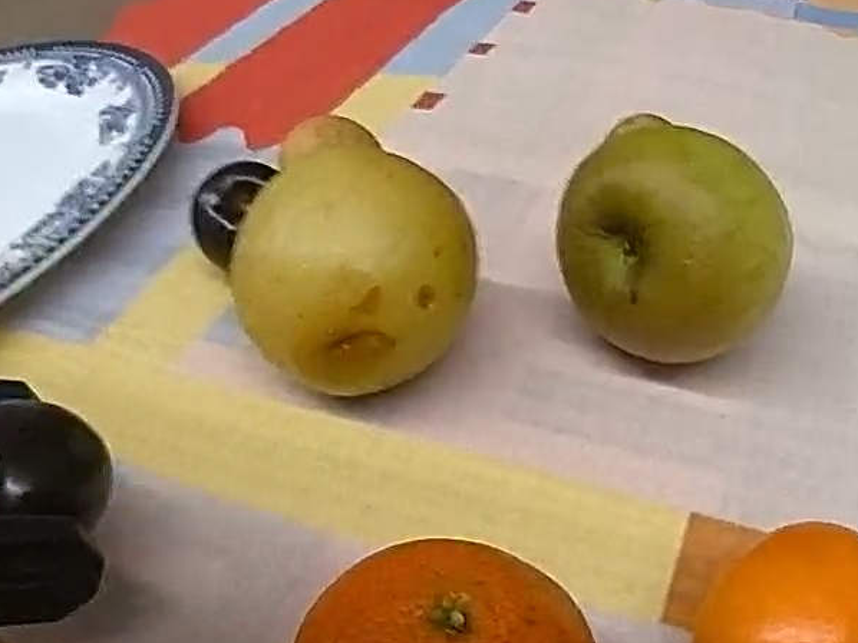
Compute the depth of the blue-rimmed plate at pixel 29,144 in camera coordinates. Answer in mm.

269 mm.

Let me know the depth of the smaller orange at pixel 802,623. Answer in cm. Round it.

11 cm.

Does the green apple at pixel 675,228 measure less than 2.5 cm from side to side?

No.

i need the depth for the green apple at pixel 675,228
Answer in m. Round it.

0.16 m.

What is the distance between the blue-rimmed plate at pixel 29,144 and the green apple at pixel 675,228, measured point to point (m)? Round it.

0.23 m.

